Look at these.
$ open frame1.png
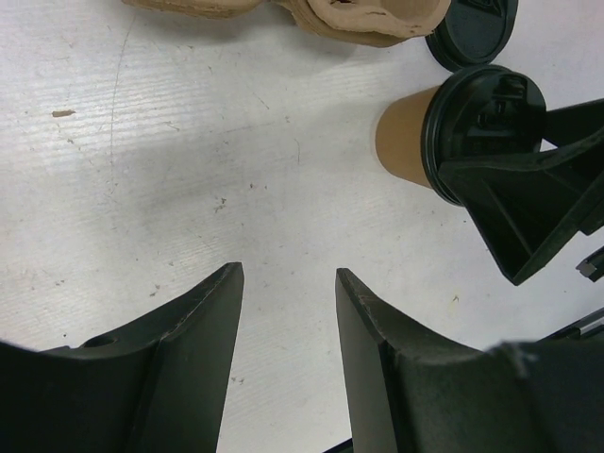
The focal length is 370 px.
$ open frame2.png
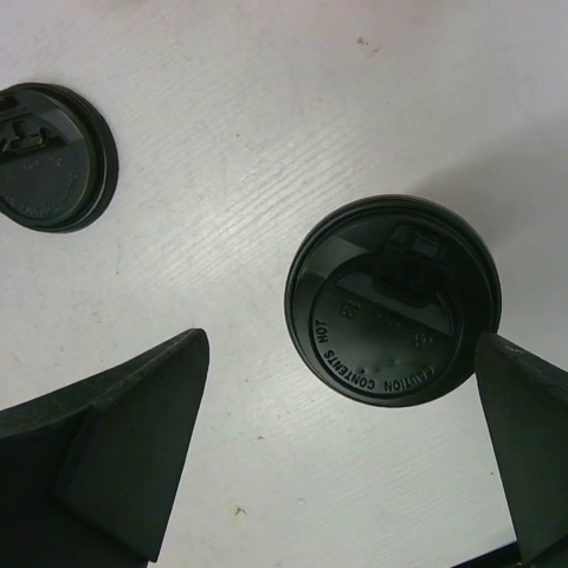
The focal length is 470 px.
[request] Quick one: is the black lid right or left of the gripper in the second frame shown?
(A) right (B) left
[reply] (B)
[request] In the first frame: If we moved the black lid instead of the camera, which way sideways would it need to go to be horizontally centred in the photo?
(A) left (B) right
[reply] (A)
